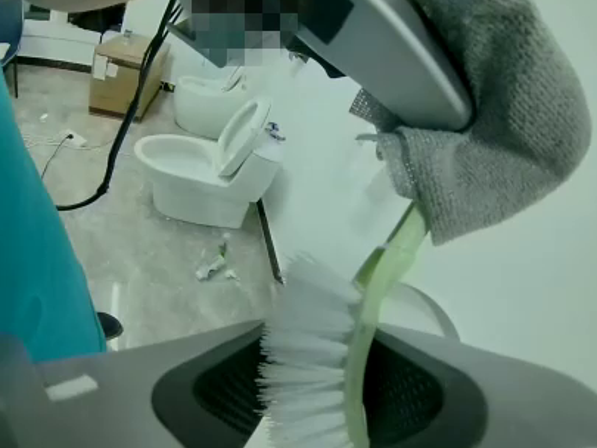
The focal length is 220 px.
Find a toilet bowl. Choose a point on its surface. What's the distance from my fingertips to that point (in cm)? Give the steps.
Where the fingertips would meet: pixel (307, 312), depth ~ 10.7 cm
Toilet bowl: pixel (204, 182), depth ~ 103.4 cm
Ahead = object depth - fingertip depth = 103.4 - 10.7 = 92.7 cm
Right of the fingertips ~ -58.1 cm
Down from the fingertips ~ -18.8 cm
Distance = sqrt(ahead**2 + right**2 + down**2) = sqrt(92.7**2 + (-58.1)**2 + (-18.8)**2) = 111.0 cm
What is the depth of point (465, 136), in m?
0.104
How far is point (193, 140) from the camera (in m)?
1.205
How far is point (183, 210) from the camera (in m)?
1.140
